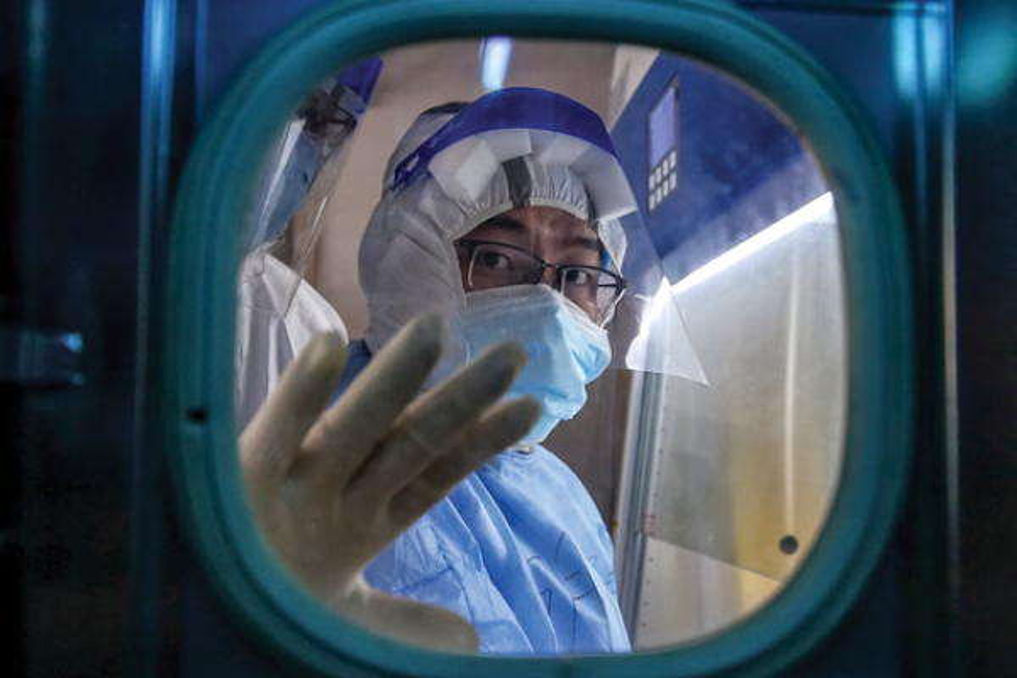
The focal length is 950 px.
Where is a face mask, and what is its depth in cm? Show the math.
Position in the image: (543, 344)
Edge pixels: (489, 290), (585, 402)
Span in pixels = sqrt((585 - 489)**2 + (402 - 290)**2) = 148 px
Actual span ~ 10.5 cm
Distance = focal length * actual span / span in pixels = 950 * 10.5 / 148 = 67.4 cm
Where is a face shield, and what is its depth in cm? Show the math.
Position in the image: (519, 231)
Edge pixels: (387, 177), (678, 309)
Span in pixels = sqrt((678 - 387)**2 + (309 - 177)**2) = 320 px
Actual span ~ 24.0 cm
Distance = focal length * actual span / span in pixels = 950 * 24.0 / 320 = 71.2 cm
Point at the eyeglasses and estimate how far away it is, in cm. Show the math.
Position in the image: (533, 270)
Edge pixels: (453, 243), (621, 297)
Span in pixels = sqrt((621 - 453)**2 + (297 - 243)**2) = 176 px
Actual span ~ 13.4 cm
Distance = focal length * actual span / span in pixels = 950 * 13.4 / 176 = 72.3 cm
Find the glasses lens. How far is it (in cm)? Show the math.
Position in the image: (502, 266)
Edge pixels: (470, 266), (543, 268)
Span in pixels = sqrt((543 - 470)**2 + (268 - 266)**2) = 73 px
Actual span ~ 5.4 cm
Distance = focal length * actual span / span in pixels = 950 * 5.4 / 73 = 70.3 cm
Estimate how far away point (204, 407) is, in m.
0.415
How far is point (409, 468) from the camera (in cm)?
44.4
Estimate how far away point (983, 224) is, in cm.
45.2
